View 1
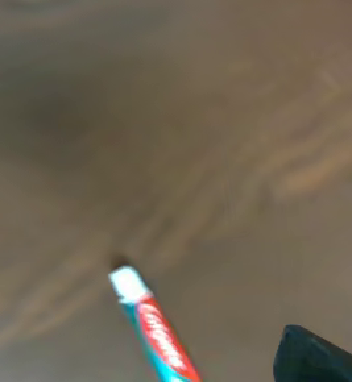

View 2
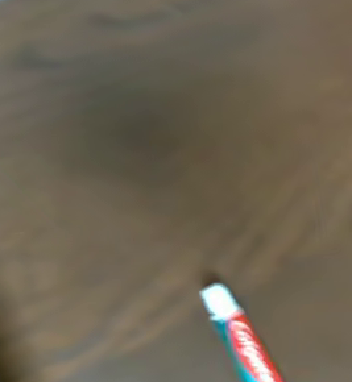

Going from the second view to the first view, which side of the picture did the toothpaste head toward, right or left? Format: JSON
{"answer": "left"}

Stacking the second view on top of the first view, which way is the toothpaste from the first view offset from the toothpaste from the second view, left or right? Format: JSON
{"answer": "left"}

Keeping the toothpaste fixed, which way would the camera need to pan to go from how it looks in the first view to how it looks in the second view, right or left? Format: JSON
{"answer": "left"}

